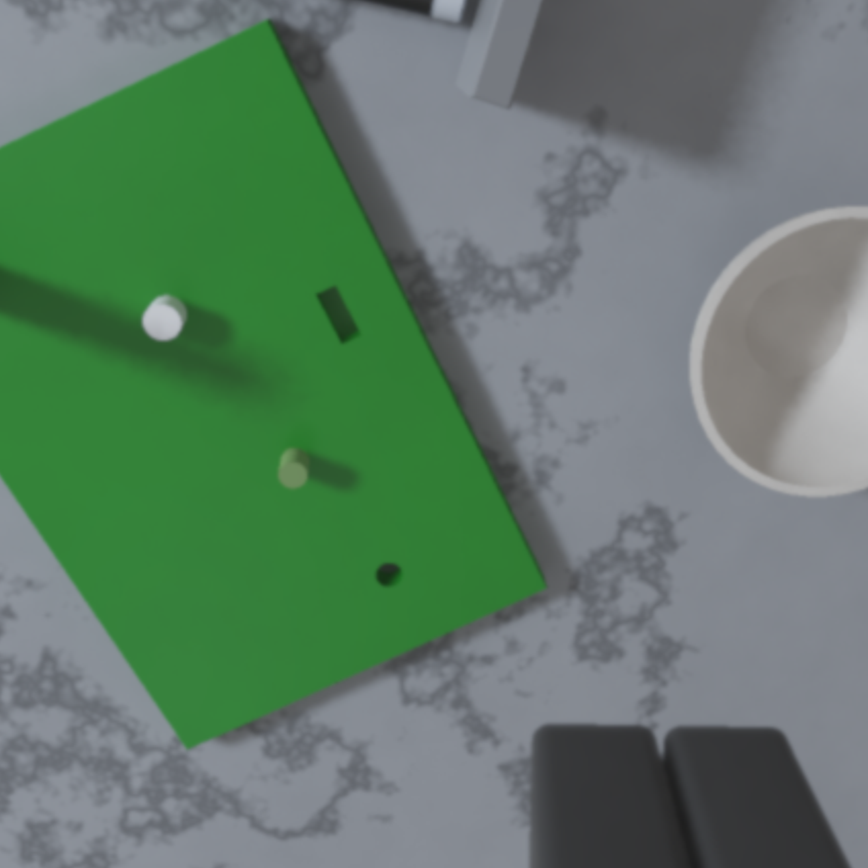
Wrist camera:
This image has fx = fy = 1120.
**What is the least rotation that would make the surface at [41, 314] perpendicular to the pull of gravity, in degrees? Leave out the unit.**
0

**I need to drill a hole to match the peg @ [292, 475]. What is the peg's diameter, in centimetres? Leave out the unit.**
0.9

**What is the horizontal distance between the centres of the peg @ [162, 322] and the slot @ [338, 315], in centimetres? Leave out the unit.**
5.1

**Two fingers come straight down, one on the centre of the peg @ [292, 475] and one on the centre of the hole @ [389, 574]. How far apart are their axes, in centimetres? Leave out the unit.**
5.2

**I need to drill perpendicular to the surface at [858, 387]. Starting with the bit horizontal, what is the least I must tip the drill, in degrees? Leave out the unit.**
44

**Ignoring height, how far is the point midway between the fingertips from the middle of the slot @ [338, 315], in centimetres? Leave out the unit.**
4.1

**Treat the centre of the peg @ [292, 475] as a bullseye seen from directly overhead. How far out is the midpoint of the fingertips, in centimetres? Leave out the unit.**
8.4

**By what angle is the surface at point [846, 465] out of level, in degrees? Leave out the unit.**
68

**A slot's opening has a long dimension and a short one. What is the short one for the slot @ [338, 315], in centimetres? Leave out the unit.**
0.7

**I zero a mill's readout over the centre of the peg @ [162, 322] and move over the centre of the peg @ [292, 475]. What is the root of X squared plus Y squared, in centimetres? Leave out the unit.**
6.1

